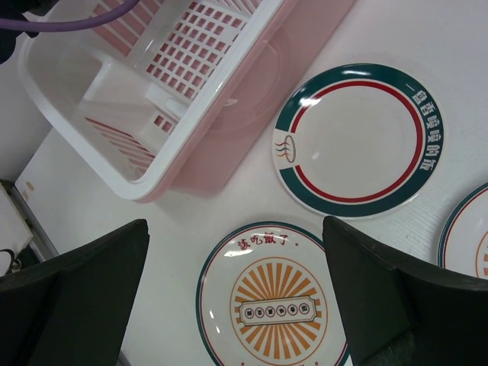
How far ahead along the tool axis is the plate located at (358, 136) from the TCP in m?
Something like 0.177 meters.

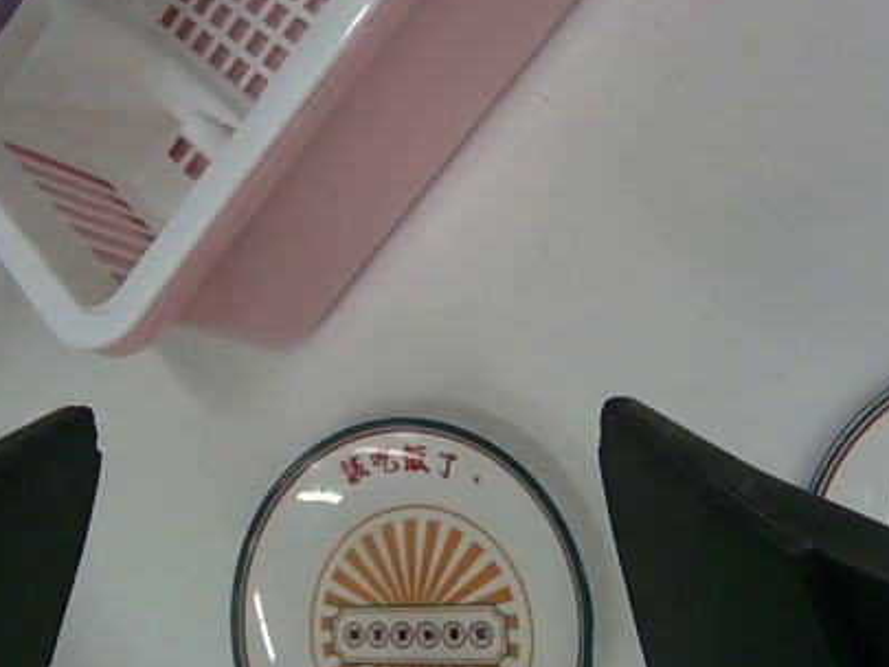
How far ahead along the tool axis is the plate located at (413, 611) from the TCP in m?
Something like 0.067 meters.

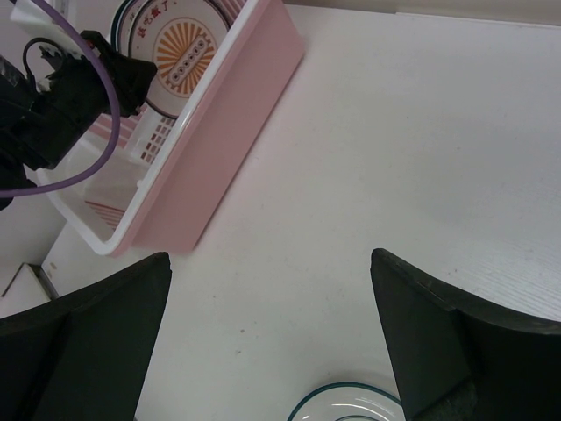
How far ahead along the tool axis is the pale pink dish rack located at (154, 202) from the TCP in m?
Something like 0.204 meters.

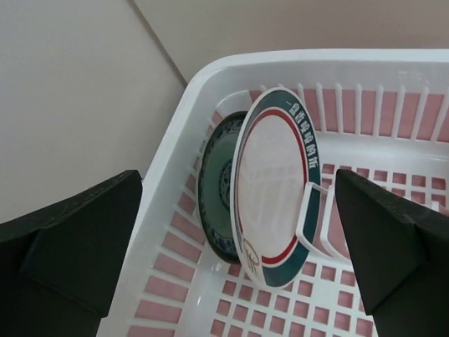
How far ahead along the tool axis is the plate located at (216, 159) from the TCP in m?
Something like 0.096 meters.

